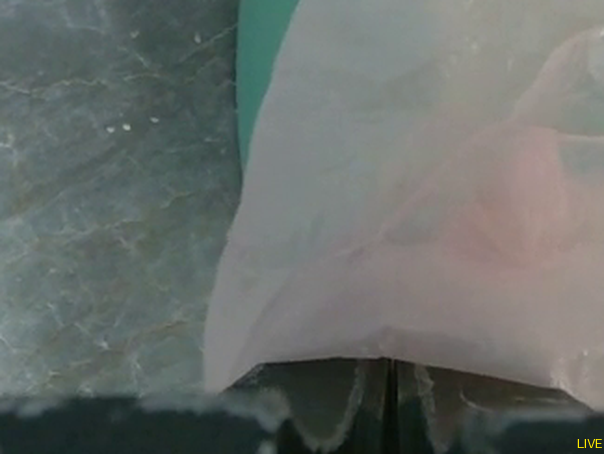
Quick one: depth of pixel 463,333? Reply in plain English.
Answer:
The distance from the camera to pixel 463,333 is 97 mm.
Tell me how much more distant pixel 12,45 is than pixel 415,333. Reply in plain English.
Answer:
With pixel 415,333 set to zero depth, pixel 12,45 sits at 282 mm.
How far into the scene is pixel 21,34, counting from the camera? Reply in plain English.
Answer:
Pixel 21,34 sits 380 mm from the camera.
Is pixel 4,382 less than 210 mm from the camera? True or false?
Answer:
False
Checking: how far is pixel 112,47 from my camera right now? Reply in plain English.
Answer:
The depth of pixel 112,47 is 393 mm.
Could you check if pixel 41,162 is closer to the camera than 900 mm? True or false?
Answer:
True
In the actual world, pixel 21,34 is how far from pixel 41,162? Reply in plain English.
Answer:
The segment joining pixel 21,34 and pixel 41,162 has a length of 60 mm.
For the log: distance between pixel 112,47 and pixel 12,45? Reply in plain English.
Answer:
In the real scene, pixel 112,47 and pixel 12,45 are separated by 44 mm, point to point.
